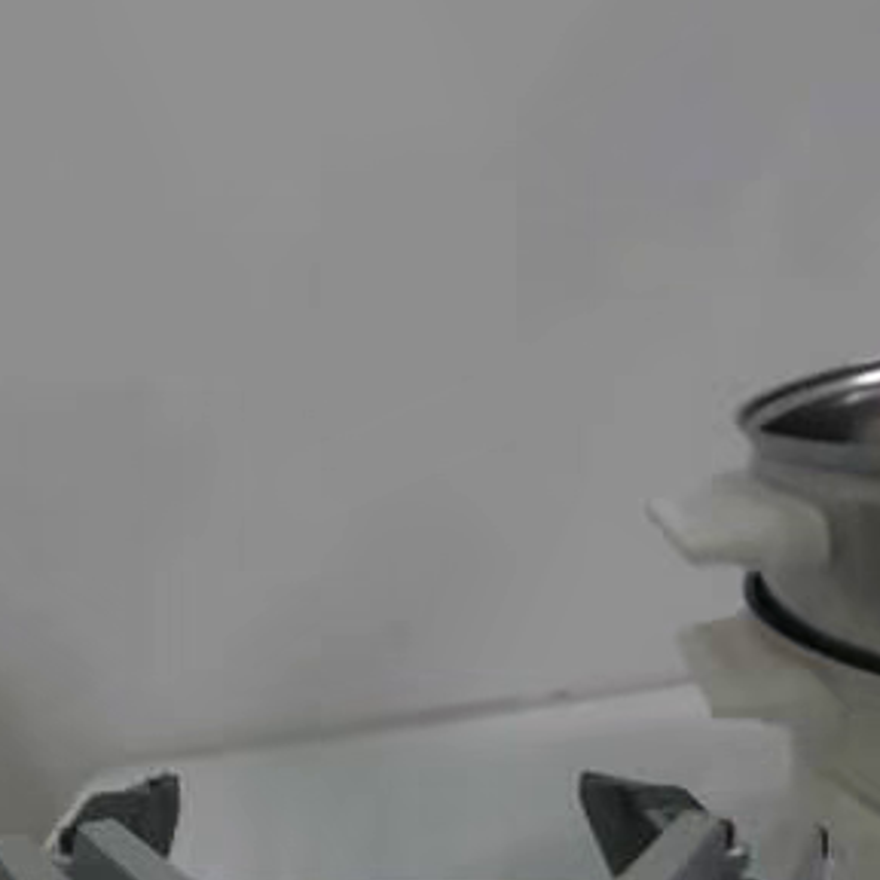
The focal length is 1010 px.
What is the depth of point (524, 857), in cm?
52.6
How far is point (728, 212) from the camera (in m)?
0.63
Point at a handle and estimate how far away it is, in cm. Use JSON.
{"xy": [744, 524], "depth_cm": 34.1}
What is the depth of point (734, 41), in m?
0.61
